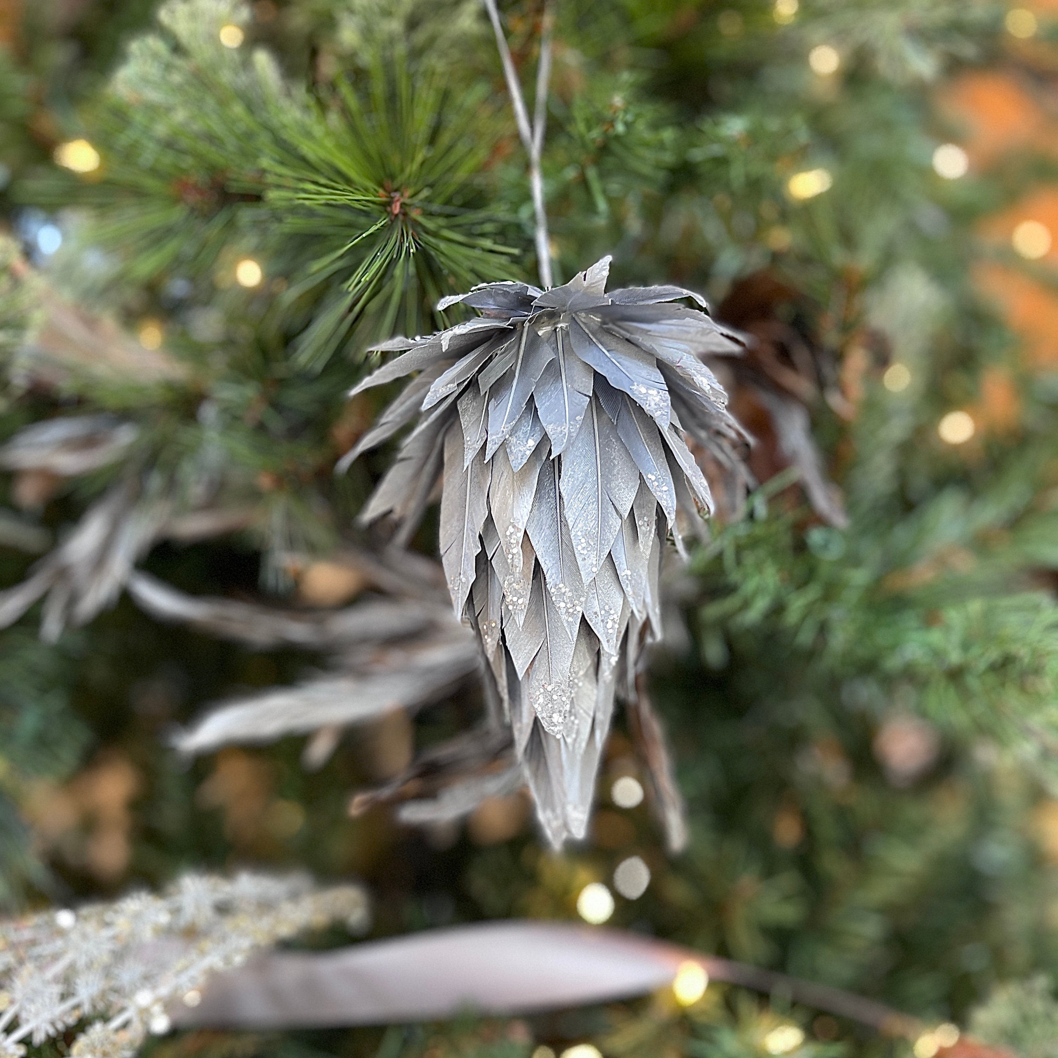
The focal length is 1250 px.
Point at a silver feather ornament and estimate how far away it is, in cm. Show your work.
Pixel: (560, 494)
Opposite edges: (551, 841), (568, 283)
Apparent size = √((568 - 551)² + (841 - 283)²) = 558 px
True size ≈ 14.2 cm
Depth = focal length × true size / apparent size = 1250 × 14.2 / 558 = 31.8 cm
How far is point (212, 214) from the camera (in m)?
0.394
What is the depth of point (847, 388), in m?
0.419
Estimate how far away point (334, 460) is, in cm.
42.7
